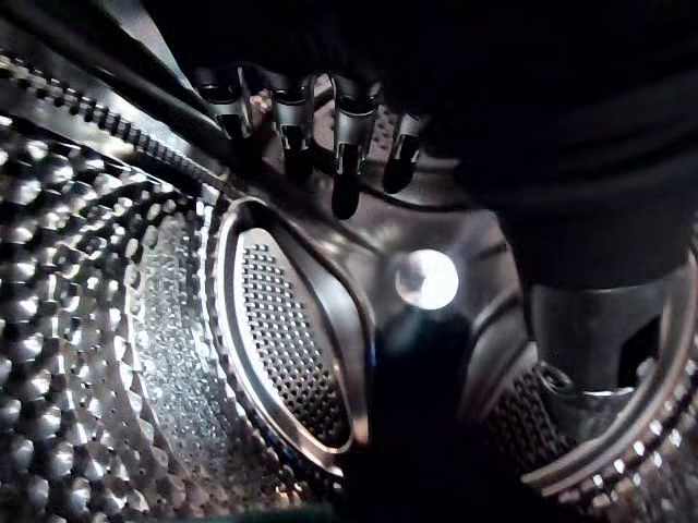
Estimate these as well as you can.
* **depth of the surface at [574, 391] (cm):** 8
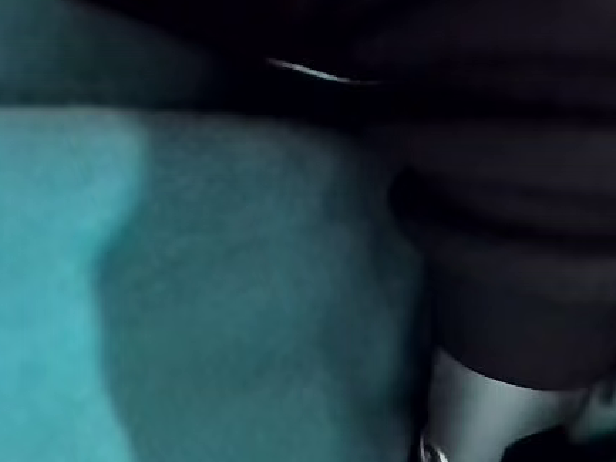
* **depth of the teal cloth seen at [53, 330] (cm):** 6
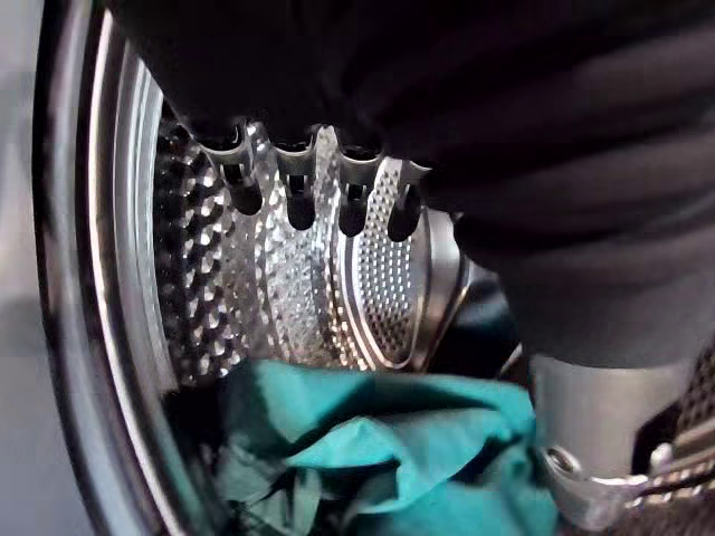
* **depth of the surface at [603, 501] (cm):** 13
